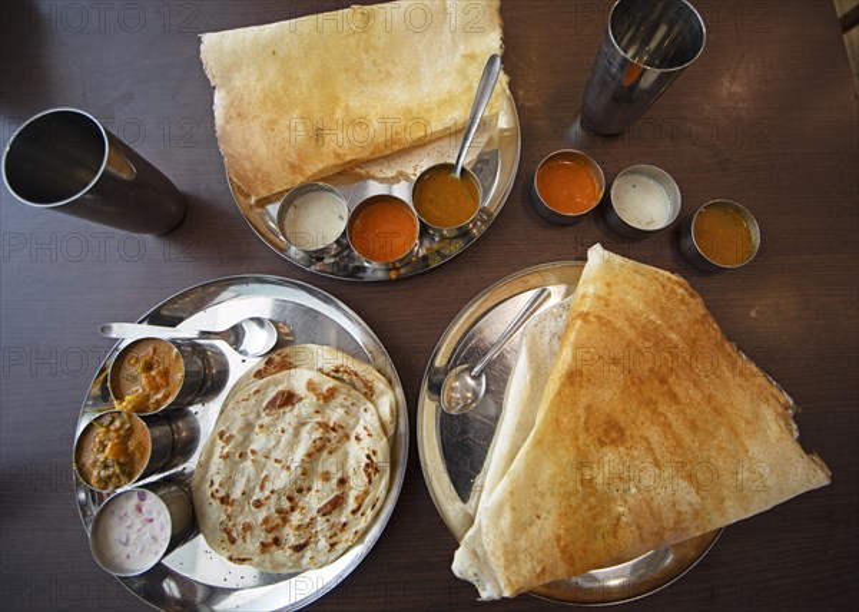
Question: Distance of the surface at x=128, y=50 from the lens? Report lengths in centimetres. A rough figure will do.
Answer: 54

Question: How far from the camera would you say the surface at x=6, y=3 is? Report lengths in centimetres. A rough figure will do.
Answer: 54

Question: how far away is the small steel bowl at x=163, y=510 from the camera in this shot
Report lengths in centimetres. A rough figure will do.
Answer: 39

Question: In this picture, how far from the camera is the stainless steel plate at x=478, y=429? Report lengths in centimetres. A rough figure will do.
Answer: 44

Question: The steel spoon at x=232, y=336 is how far from the camera? Report lengths in centimetres. A rough figure will do.
Answer: 46

Question: depth of the steel bowl with lentil curry at x=112, y=450
Report lengths in centimetres. A rough figure will do.
Answer: 41

Question: How much distance separates the camera from the surface at x=232, y=420? Report lengths in centimetres. A rough figure will do.
Answer: 43

